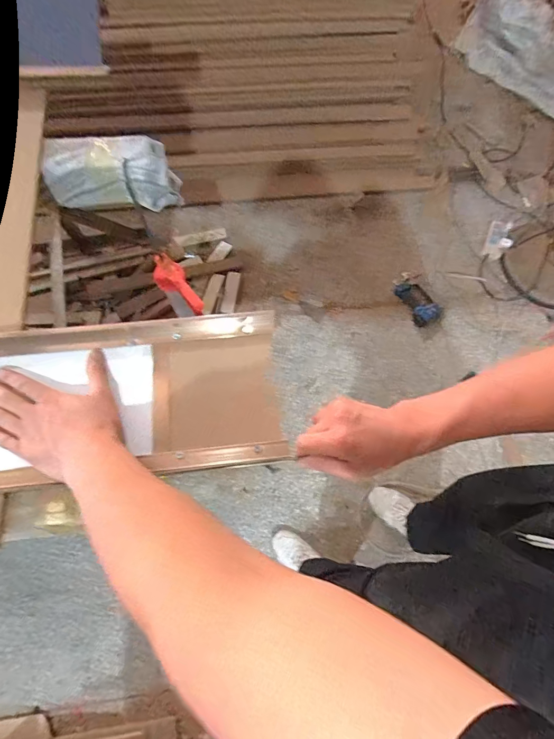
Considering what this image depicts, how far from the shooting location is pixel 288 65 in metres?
1.599

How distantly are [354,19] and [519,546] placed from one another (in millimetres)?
2037

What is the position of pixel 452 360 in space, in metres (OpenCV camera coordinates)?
(0.685, -0.036, 1.490)

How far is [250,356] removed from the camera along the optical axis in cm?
48.6

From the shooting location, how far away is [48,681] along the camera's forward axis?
1106mm

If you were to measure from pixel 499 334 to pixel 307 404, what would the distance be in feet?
2.772

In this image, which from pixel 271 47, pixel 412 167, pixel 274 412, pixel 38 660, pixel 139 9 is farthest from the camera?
pixel 412 167

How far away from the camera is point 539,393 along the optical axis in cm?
37.0

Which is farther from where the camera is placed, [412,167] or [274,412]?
[412,167]

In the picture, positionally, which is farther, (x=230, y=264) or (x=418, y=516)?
(x=230, y=264)

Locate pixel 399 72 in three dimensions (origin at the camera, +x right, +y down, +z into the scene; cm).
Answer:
(56.7, -137.4, 176.6)

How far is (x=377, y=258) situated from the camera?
163.1cm

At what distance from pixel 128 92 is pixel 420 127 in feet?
4.365

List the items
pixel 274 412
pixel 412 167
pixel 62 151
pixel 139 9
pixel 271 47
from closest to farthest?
pixel 274 412, pixel 62 151, pixel 139 9, pixel 271 47, pixel 412 167

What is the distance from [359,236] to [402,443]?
1.458 m

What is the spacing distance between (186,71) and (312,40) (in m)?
0.546

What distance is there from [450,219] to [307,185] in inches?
26.46

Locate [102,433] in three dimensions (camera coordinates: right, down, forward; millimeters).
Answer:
(-185, 68, 405)

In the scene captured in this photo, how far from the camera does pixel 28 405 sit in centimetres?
42.7

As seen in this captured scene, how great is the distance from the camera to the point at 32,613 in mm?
1157

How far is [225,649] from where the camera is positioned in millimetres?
170

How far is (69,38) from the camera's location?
136.0 centimetres

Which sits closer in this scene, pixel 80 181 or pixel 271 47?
pixel 80 181
